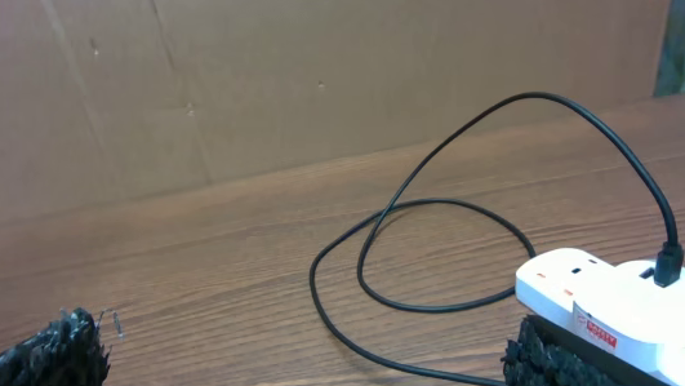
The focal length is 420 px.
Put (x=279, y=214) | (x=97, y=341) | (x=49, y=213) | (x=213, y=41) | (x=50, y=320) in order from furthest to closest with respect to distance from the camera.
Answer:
(x=49, y=213)
(x=213, y=41)
(x=279, y=214)
(x=50, y=320)
(x=97, y=341)

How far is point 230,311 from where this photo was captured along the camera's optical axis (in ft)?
1.243

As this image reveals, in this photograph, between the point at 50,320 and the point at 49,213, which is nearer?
the point at 50,320

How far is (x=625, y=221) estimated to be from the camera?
40.2 centimetres

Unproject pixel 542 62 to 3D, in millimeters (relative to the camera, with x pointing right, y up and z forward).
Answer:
(286, 188, 613)

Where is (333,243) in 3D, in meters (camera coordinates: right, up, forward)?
(-0.010, -0.053, 0.444)

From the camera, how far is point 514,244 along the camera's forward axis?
0.399 m

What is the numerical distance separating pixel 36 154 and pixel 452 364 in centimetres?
64.3

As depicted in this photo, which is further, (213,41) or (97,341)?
(213,41)

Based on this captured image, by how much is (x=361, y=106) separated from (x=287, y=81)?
0.115 m

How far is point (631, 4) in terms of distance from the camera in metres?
0.589

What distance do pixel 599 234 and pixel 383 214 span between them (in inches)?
7.87

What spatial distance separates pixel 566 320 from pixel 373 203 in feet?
1.002

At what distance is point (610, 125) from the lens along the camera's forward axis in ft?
1.881

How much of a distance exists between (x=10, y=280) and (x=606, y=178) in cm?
70.5

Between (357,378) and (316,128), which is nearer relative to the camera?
(357,378)

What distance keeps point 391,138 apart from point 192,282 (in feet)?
1.184

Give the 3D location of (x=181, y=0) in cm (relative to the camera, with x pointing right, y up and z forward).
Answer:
(-21.3, 25.4, 53.2)

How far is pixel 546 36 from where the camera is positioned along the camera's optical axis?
59.8 centimetres

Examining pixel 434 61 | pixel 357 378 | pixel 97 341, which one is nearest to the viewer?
pixel 97 341

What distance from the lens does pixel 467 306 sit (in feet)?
1.114

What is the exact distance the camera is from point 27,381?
0.217 ft

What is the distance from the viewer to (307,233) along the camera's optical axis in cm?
47.2
